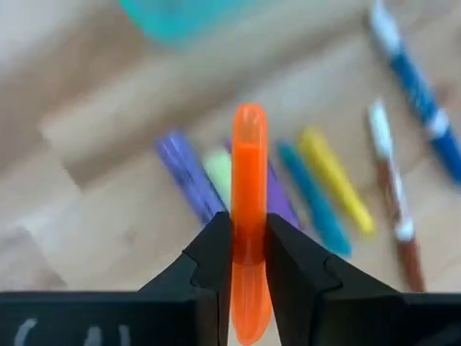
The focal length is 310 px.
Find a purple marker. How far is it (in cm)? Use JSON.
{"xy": [175, 150], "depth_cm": 17.1}
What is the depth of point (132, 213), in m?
0.187
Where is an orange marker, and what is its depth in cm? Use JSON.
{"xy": [245, 211], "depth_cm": 10.3}
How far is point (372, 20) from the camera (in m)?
0.188
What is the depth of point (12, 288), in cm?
18.3
